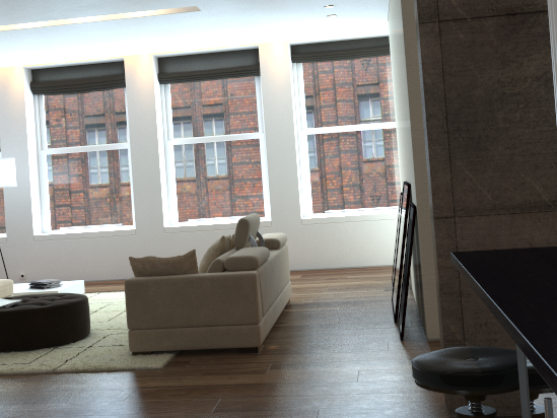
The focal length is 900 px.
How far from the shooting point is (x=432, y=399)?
513cm

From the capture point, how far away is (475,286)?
2.90 metres

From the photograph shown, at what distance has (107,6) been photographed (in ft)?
27.4

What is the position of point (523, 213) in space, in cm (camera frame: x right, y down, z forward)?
(123, 2, 464)

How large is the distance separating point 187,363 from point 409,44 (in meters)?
2.84

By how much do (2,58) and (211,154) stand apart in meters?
3.05

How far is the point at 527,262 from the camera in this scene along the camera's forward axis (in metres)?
3.27

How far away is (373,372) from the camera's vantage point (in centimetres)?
585

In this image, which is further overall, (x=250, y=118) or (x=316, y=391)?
(x=250, y=118)

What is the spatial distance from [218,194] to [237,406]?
7203 millimetres

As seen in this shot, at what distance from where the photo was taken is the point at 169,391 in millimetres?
5680

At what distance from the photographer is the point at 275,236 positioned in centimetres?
862

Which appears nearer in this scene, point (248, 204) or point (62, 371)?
point (62, 371)

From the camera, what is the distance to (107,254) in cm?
1214

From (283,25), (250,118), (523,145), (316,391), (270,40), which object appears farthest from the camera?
(250,118)

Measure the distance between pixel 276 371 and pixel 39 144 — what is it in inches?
297

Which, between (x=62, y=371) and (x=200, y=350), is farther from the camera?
(x=200, y=350)

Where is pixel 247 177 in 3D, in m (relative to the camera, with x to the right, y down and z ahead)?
(-0.43, -0.44, 12.23)

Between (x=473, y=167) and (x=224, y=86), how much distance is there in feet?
25.9

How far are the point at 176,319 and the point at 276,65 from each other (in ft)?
19.0

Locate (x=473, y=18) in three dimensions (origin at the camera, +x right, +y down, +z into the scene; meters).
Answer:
(1.00, -0.98, 4.61)

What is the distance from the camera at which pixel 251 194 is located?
40.1 feet

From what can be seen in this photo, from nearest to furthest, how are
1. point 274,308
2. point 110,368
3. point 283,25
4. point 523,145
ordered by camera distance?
1. point 523,145
2. point 110,368
3. point 274,308
4. point 283,25
